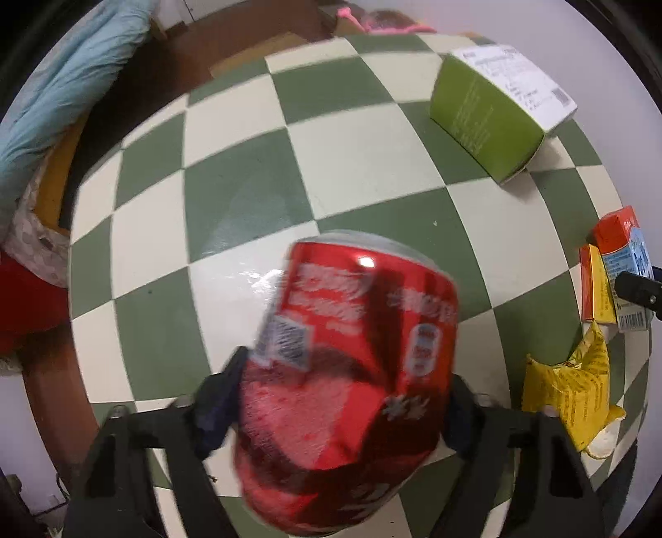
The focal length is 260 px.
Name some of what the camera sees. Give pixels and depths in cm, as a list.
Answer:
- crushed red soda can (352, 352): 6.9 cm

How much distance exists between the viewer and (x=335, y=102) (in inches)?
6.34

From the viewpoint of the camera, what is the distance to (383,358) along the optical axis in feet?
0.22

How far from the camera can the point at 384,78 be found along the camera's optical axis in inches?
6.48

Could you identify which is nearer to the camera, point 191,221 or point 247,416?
point 247,416

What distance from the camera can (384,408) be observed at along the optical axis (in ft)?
0.21

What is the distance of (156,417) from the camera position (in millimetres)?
61

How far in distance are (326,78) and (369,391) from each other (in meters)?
0.23

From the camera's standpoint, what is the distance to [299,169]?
15.3 cm

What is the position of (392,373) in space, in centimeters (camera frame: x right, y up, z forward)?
(1.7, -2.6, 6.7)

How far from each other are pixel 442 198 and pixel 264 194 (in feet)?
0.37

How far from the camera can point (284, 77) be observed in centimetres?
17.0

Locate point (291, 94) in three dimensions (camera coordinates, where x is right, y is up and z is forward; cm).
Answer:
(-3.4, 15.2, 16.5)

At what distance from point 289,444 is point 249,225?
12.2cm

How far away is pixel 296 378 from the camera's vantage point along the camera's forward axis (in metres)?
0.07

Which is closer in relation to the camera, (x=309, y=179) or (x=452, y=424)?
(x=452, y=424)

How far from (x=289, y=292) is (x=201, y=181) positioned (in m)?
0.13
